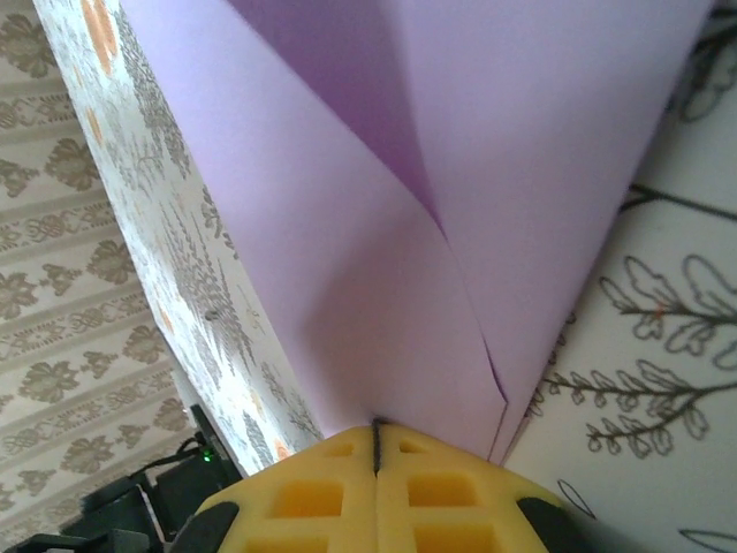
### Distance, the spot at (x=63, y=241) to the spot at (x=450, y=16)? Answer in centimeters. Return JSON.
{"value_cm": 70.7}

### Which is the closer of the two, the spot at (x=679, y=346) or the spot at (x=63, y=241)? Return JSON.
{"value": "spot at (x=679, y=346)"}

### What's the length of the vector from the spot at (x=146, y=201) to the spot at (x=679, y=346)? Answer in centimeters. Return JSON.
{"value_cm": 31.1}

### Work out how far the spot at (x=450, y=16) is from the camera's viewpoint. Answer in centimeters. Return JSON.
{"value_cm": 4.8}

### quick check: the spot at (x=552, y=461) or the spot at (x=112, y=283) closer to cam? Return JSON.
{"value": "spot at (x=552, y=461)"}

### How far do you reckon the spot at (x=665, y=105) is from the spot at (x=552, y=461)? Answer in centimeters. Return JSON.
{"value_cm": 4.6}

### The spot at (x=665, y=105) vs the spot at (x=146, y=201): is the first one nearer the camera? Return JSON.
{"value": true}

